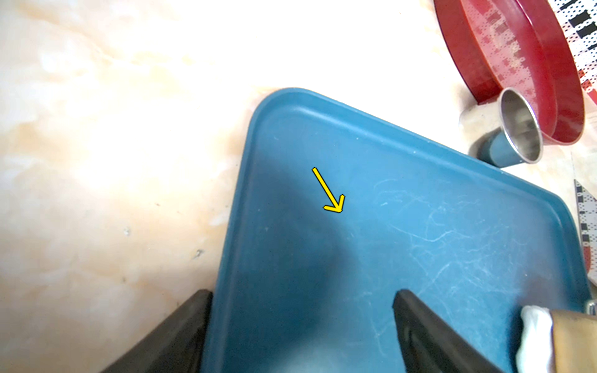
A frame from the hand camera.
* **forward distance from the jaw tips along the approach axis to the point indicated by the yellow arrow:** 0.05 m
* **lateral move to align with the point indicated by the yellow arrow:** 0.02 m to the right
